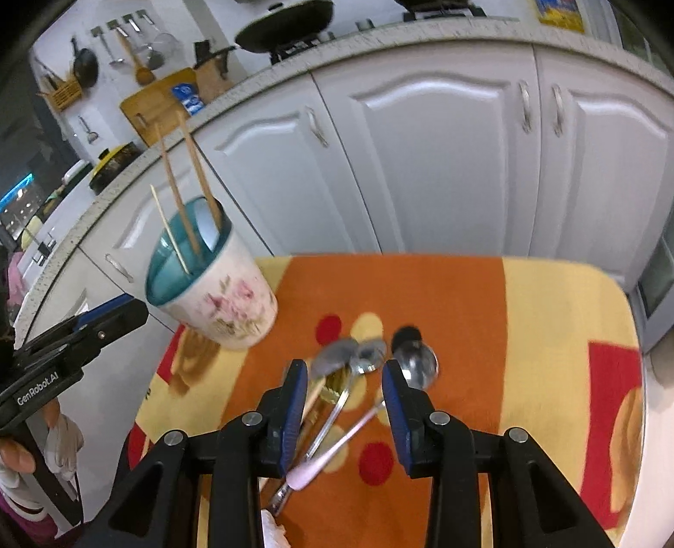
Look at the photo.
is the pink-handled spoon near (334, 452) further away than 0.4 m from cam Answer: nope
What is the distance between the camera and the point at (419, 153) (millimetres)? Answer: around 522 mm
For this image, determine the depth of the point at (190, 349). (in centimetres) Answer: around 32.2 cm
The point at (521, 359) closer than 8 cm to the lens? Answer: nope
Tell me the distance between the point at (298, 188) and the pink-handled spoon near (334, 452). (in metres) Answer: around 0.683 m
